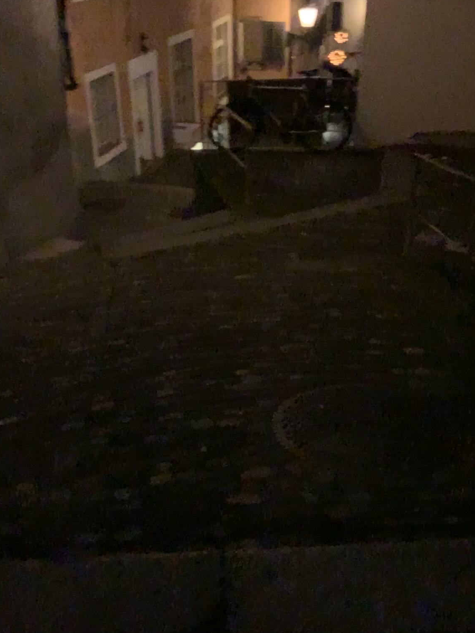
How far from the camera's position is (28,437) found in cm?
266

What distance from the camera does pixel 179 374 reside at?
3.21 m

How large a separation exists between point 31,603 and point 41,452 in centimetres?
87

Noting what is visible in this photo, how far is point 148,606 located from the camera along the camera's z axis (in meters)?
1.72

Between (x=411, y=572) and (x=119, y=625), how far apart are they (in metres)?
0.75

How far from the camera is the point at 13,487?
2.31m

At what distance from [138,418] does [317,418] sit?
0.73m

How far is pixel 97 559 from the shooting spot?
1.87 meters

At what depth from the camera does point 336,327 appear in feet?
12.1

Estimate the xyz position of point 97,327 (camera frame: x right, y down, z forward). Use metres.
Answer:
(-0.80, 0.06, 3.85)

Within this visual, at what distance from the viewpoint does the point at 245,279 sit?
4633mm

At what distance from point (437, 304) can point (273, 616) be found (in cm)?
268

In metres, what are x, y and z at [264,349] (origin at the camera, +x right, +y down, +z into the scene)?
(0.14, 0.17, 3.45)

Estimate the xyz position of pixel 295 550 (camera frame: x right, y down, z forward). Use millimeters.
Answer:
(160, 642, 1900)

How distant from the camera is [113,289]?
4538mm

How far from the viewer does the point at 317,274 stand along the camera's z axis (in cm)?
468
